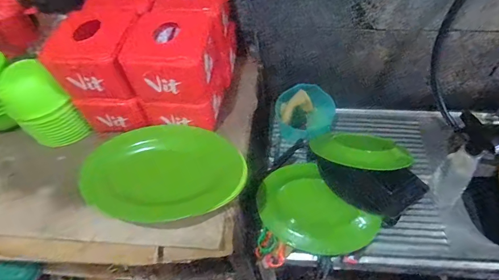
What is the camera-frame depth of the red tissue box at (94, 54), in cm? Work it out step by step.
Edge pixels: (39, 59), (138, 17)
True size across the line of sight ≈ 17.6 cm
Apparent size = √((138 − 39)² + (59 − 17)²) = 108 px
Focal length ≈ 340 px
Depth = focal length × true size ÷ apparent size = 340 × 17.6 ÷ 108 = 55.4 cm
